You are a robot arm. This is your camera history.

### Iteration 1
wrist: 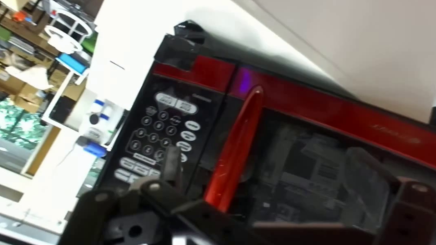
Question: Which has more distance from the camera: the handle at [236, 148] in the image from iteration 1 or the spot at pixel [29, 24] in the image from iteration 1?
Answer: the spot at pixel [29, 24] in the image from iteration 1

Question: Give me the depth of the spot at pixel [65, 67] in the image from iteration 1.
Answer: roughly 298.3 cm


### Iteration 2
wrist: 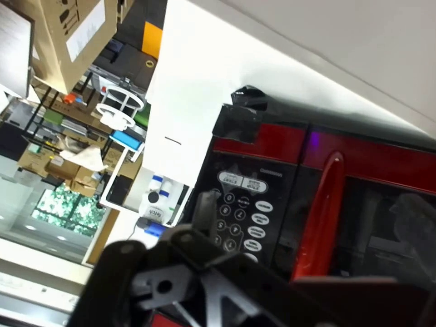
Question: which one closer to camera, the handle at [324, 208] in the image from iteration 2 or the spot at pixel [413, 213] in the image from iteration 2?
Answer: the spot at pixel [413, 213] in the image from iteration 2

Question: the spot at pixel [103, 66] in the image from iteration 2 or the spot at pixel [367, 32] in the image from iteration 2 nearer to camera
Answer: the spot at pixel [367, 32] in the image from iteration 2

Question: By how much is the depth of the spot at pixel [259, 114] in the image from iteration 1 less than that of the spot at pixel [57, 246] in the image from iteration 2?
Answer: 422.7 cm

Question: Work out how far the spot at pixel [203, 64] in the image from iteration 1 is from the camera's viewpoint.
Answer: roughly 35.9 cm

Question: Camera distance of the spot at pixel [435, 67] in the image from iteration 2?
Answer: roughly 25.7 cm

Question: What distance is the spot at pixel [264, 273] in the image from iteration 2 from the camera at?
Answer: roughly 8.9 cm

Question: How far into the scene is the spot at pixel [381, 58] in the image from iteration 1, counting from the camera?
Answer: roughly 32.0 cm

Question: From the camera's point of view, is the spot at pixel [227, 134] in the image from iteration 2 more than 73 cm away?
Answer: no

